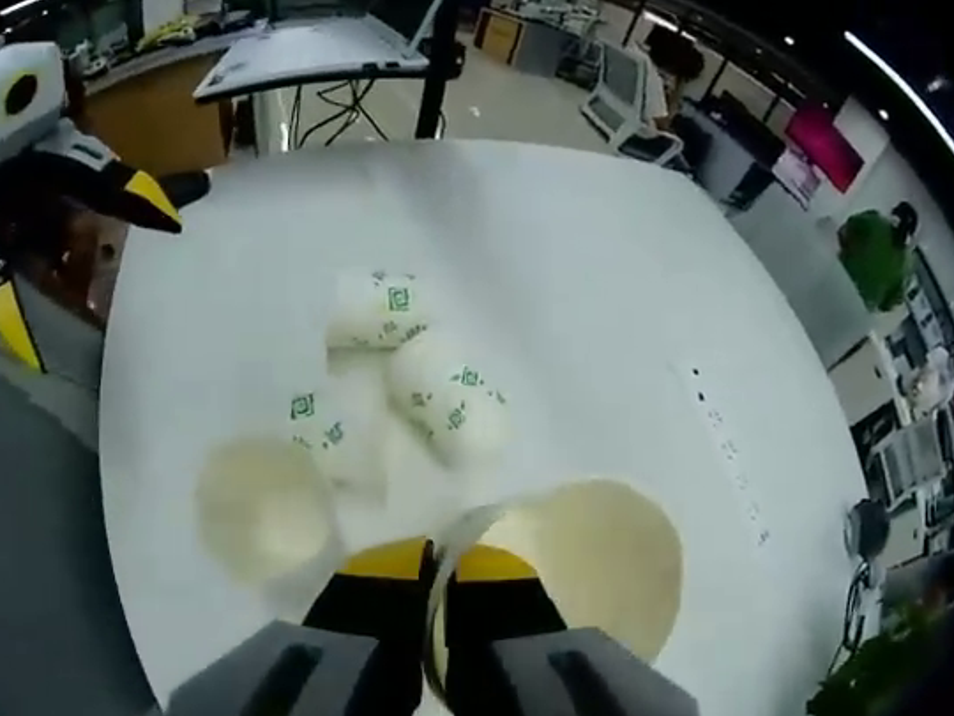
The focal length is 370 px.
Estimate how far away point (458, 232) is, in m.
0.408
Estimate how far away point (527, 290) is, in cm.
38.1
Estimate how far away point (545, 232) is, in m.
0.443
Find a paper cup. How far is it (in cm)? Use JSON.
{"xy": [380, 312], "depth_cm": 26.6}
